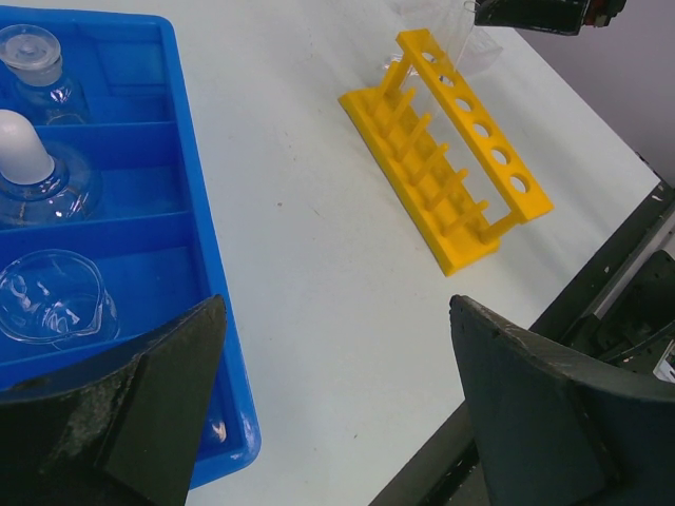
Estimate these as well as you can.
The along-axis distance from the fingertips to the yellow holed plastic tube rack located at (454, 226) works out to 20.3 cm.
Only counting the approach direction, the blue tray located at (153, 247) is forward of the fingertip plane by 13.0 cm.
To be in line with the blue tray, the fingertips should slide 14.5 cm to the left.
